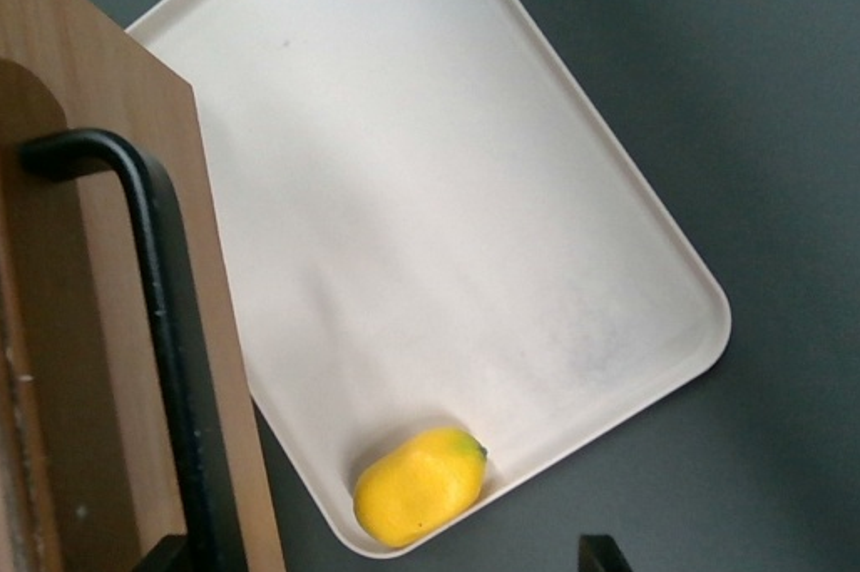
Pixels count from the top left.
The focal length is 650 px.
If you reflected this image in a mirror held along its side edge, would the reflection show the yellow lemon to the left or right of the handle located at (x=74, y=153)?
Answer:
left
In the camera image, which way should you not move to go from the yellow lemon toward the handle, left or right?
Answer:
right
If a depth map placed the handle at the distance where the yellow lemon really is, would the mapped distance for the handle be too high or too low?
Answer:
too high
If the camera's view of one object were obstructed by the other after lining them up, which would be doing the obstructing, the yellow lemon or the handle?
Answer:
the handle
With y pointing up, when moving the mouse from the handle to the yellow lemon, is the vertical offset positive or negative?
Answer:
negative
